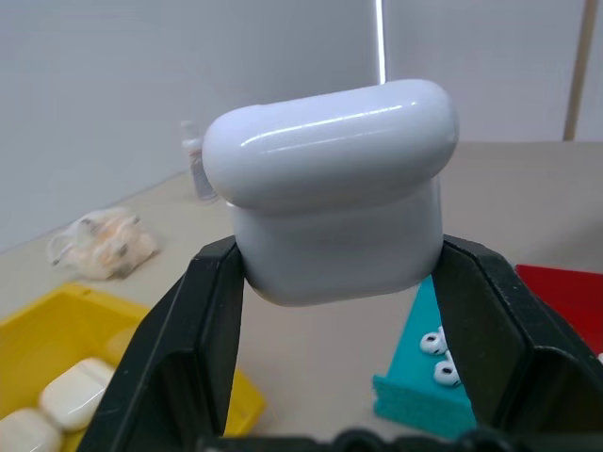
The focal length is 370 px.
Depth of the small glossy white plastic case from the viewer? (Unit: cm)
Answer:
That's 7.2cm.
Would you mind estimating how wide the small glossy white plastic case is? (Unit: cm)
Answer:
Best guess: 4.4cm.
